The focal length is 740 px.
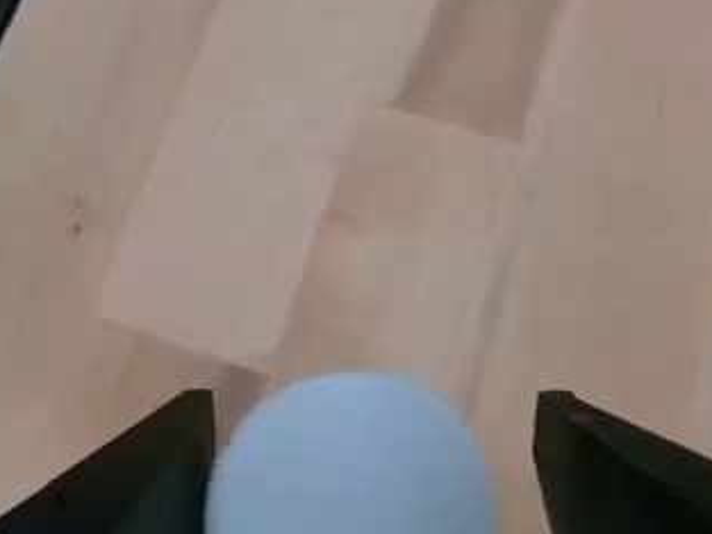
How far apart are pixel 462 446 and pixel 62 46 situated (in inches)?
6.11

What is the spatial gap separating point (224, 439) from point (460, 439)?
0.08 m

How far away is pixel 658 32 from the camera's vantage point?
185mm

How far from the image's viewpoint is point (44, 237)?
0.17 metres

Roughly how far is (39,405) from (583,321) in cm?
12.3

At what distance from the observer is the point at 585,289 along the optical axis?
0.17 meters

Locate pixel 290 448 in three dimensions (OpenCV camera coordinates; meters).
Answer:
(-0.008, 0.021, 0.086)

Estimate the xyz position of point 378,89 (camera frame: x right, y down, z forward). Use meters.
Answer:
(0.005, -0.043, 0.183)

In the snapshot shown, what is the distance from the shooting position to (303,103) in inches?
7.16

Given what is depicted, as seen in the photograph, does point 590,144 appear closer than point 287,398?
No

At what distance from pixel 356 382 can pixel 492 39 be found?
124mm

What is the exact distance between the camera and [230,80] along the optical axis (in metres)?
0.18

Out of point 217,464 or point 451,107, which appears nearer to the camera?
point 217,464

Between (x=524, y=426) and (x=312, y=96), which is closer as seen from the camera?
(x=524, y=426)

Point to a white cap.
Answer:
(353,519)

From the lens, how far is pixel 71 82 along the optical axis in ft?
0.61

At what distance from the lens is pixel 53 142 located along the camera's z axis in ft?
0.59

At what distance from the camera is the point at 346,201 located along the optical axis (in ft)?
0.57
